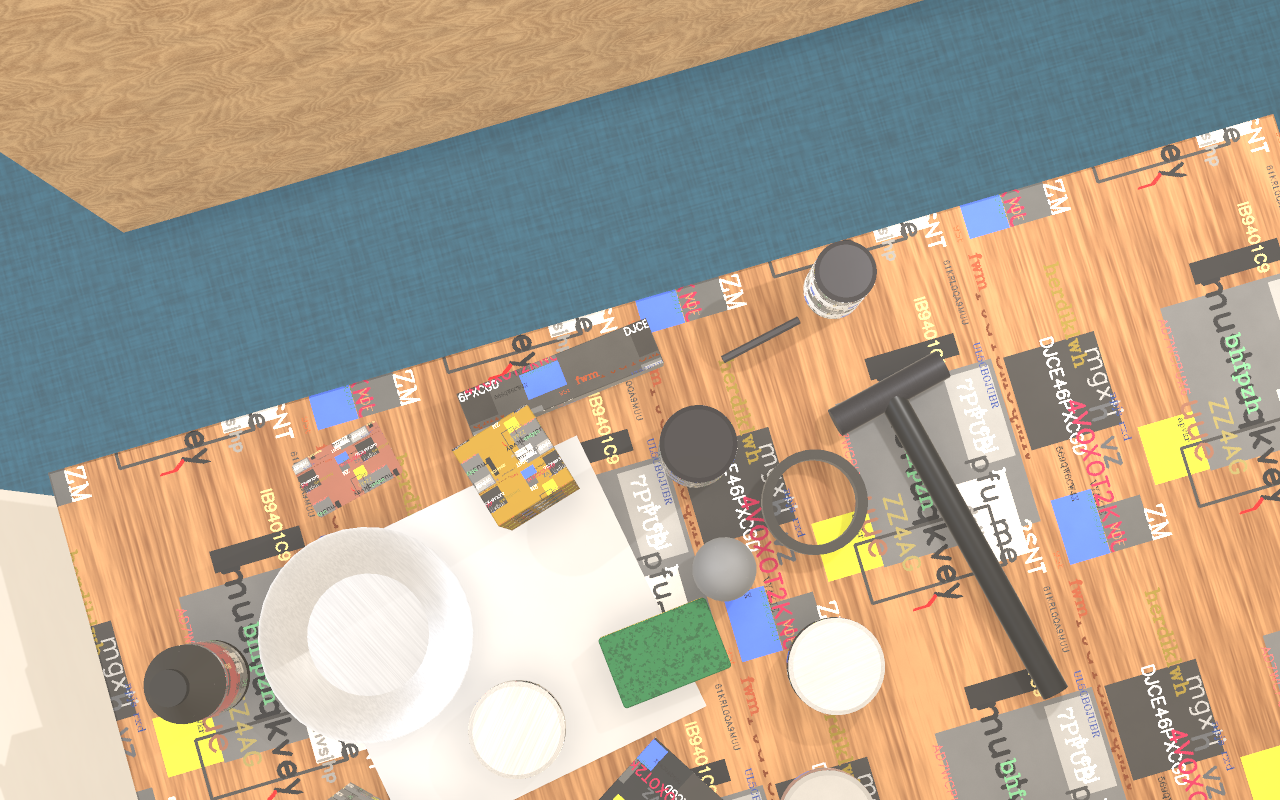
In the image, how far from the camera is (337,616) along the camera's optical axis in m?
2.017

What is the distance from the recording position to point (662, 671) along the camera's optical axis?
1991 millimetres

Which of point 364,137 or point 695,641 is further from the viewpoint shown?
point 364,137

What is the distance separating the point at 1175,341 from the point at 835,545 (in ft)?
1.184

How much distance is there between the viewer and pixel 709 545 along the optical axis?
6.519 feet

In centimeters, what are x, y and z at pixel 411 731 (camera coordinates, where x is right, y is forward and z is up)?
(-20.1, 199.4, -29.2)

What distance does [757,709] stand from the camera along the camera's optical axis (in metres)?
2.018

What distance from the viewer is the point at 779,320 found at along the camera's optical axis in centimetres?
204.4

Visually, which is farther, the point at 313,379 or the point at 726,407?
the point at 313,379

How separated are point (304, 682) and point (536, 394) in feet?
1.074

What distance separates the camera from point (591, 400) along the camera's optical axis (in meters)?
2.038

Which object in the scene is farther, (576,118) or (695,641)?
(576,118)

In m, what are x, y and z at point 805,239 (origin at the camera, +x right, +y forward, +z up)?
(0.205, 2.812, 0.199)

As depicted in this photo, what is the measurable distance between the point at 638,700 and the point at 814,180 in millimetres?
1010

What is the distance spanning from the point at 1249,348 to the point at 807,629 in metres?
0.475

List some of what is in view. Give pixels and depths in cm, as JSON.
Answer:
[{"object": "plate", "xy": [366, 635], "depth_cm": 201.6}, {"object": "bottle", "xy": [196, 681], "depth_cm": 185.3}]

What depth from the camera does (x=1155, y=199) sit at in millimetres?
2053

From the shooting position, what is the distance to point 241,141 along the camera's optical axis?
99.19 inches
